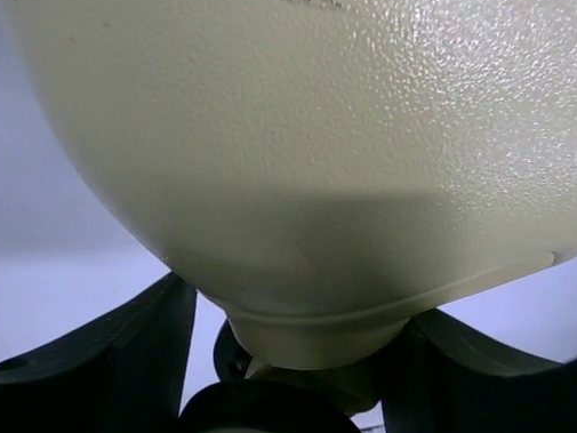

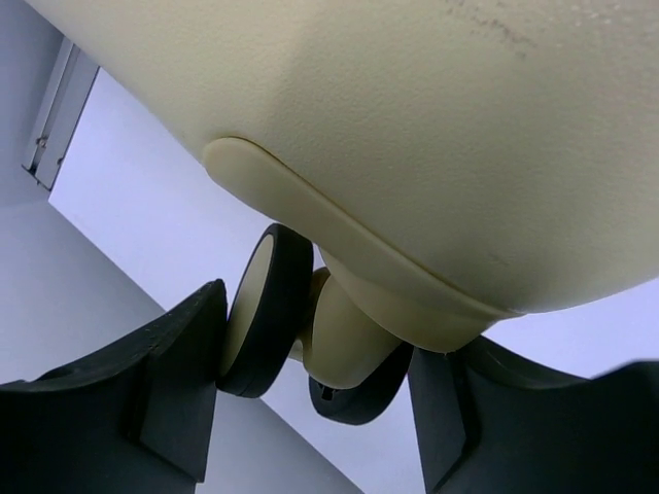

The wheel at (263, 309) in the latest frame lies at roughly 4.0 inches from the camera.
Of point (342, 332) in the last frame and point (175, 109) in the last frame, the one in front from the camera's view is point (175, 109) in the last frame.
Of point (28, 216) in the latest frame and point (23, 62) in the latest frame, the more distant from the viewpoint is point (28, 216) in the latest frame.
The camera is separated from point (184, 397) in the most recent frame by 4.0 inches.
